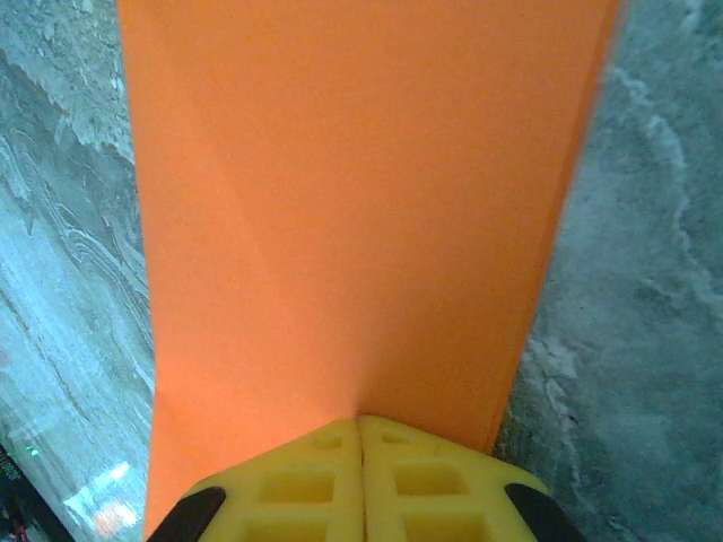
Is the flat paper at (362, 204) nearer than 0.2 meters to the camera or not? (Y/N)
Answer: Y
Tell me the distance between the camera and point (642, 185). No need to be exact. Tell me briefly.
Answer: Somewhere near 0.05 meters.
Say the depth of point (450, 162). No need to be exact. Tell me briefly.
Answer: 0.06 meters or so.
